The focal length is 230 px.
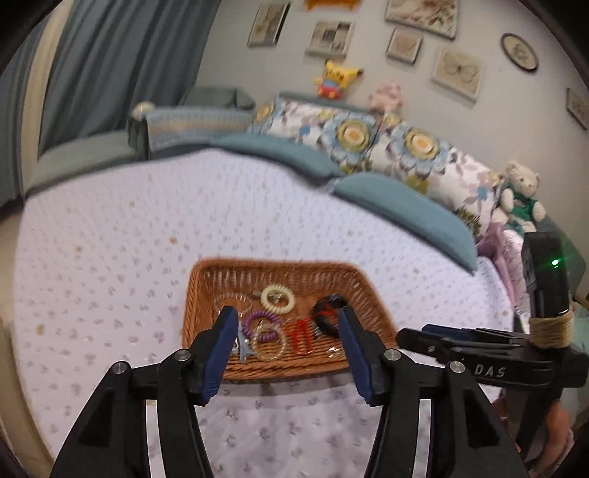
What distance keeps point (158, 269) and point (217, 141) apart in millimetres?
913

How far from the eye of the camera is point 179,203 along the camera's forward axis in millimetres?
567

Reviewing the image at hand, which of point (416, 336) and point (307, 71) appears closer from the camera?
point (416, 336)

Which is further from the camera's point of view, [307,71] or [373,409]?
[307,71]

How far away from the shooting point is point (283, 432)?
0.665 ft

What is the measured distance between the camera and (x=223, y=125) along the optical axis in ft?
3.571

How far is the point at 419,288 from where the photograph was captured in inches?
20.38

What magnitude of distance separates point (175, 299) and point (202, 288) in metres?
0.062

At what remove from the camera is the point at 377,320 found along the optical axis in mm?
330

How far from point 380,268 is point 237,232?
0.364 meters

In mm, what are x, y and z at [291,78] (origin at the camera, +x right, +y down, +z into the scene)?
(15, -1211, 1252)

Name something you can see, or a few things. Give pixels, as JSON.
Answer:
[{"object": "clear coil bracelet", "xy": [268, 343]}]

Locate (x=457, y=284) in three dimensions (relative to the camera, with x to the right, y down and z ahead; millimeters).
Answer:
(514, 100, 554)

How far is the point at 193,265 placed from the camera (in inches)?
15.73

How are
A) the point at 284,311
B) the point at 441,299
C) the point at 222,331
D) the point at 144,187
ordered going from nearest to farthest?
the point at 222,331 < the point at 284,311 < the point at 441,299 < the point at 144,187

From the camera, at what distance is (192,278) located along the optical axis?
11.56 inches

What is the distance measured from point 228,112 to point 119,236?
1080 mm

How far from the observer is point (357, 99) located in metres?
1.098
